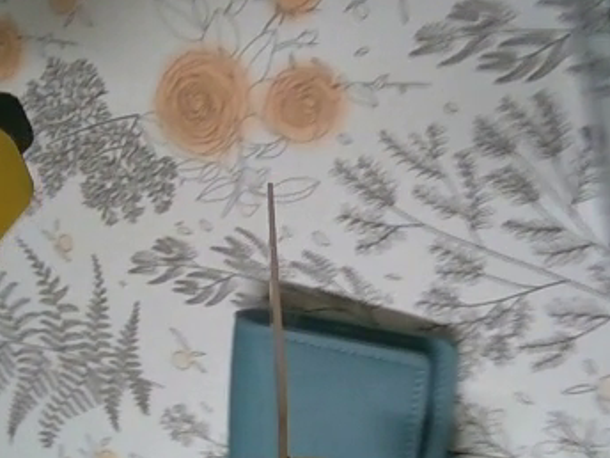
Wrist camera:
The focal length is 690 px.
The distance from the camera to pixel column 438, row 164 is 23.3 cm.
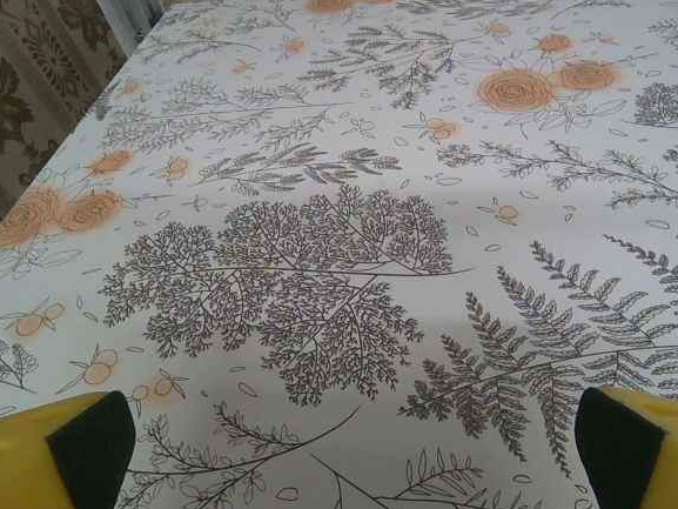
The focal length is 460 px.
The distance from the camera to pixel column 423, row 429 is 15.1 cm.
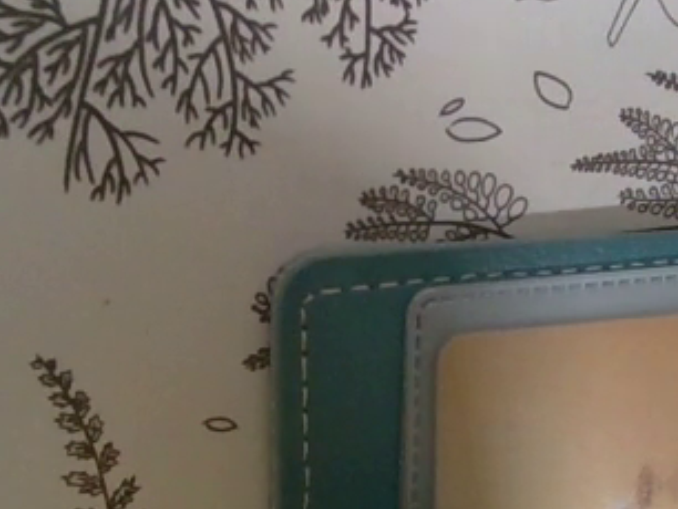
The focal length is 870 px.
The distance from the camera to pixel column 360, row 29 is 8.3 cm.
